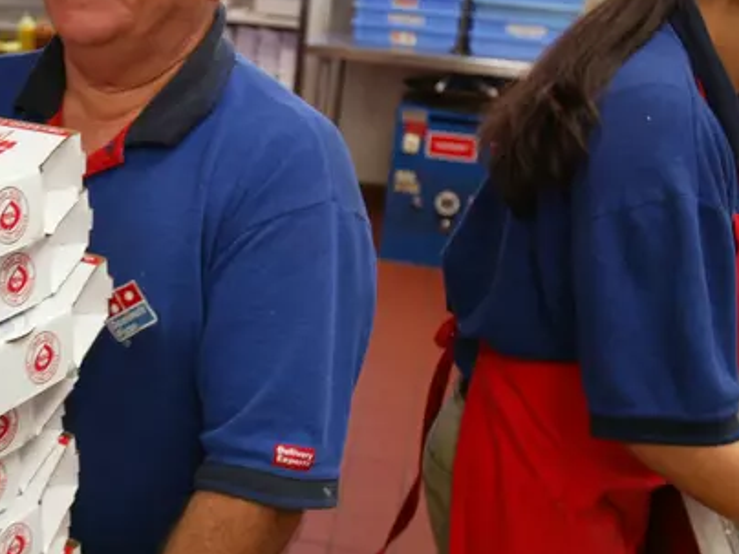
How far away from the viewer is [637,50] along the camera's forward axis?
1.37 m

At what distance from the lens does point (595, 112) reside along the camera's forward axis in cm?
130

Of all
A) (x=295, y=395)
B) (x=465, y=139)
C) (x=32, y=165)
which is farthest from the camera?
(x=465, y=139)

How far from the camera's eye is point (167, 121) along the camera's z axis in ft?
3.47

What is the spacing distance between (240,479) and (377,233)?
14.1ft

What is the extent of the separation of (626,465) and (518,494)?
141mm

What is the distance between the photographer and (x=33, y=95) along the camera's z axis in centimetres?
115

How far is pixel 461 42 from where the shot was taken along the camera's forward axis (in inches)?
205

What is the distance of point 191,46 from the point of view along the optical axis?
1.13 metres

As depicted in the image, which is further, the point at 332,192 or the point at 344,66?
the point at 344,66

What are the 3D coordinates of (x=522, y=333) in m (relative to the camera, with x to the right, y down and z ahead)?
(0.20, 0.08, 1.48)

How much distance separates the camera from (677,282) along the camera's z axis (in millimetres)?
1242

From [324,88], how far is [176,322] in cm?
484

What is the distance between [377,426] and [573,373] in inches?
79.4

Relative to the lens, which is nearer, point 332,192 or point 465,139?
point 332,192

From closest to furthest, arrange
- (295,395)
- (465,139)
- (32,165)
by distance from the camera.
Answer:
(32,165)
(295,395)
(465,139)

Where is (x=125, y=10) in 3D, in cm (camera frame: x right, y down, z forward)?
(-24, -27, 104)

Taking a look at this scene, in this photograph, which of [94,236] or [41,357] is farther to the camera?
[94,236]

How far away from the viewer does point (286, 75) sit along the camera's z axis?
19.3 feet

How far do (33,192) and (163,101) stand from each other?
0.37 metres

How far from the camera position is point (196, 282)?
1.04 meters

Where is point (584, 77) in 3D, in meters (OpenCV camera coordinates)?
(0.25, -0.23, 1.34)

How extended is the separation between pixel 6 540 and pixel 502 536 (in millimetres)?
875
